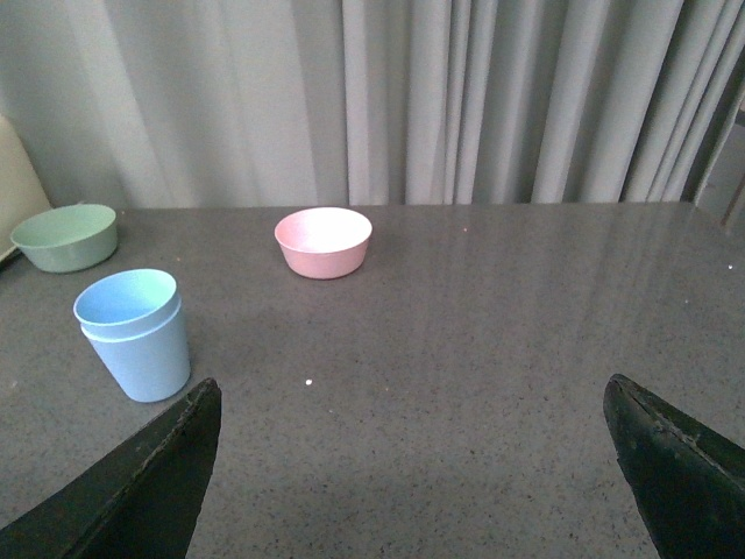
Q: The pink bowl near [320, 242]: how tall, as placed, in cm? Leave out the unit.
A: 4.4
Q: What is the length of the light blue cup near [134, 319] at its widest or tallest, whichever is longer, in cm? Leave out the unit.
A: 11.4
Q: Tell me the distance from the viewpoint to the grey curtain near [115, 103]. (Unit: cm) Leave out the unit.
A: 65.0
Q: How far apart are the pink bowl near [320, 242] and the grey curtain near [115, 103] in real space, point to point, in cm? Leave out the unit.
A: 35.5
